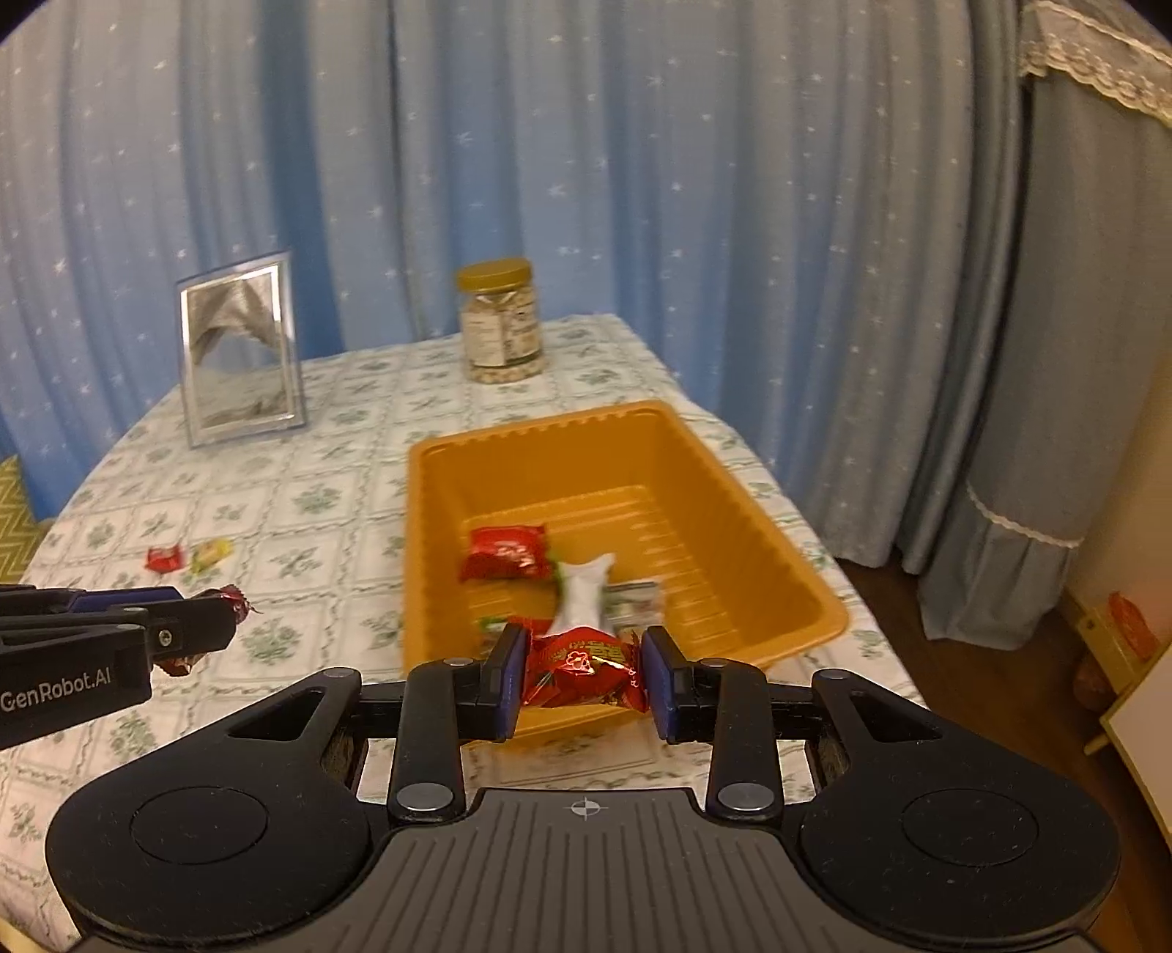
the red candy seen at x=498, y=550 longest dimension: 53 mm.
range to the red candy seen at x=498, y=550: 363 mm.
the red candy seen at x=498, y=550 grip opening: 35 mm.
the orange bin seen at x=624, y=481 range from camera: 460 mm.
